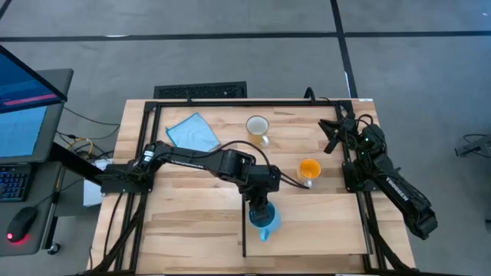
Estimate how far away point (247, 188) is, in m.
0.674
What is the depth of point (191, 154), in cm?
63.0
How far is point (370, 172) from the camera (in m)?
0.890
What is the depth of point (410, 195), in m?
0.788
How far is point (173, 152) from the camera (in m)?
0.637
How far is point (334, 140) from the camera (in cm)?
88.1
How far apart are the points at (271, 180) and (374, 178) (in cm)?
51.1
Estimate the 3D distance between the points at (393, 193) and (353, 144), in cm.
21.6
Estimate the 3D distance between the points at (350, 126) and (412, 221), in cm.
36.6
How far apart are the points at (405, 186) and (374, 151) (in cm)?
14.7
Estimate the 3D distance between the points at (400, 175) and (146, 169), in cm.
81.0
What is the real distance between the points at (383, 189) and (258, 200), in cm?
49.2
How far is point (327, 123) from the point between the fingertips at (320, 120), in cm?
2.8
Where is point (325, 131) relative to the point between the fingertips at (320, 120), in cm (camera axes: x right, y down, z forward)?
1.7, 4.2, -1.2
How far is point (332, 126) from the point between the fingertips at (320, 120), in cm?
5.4
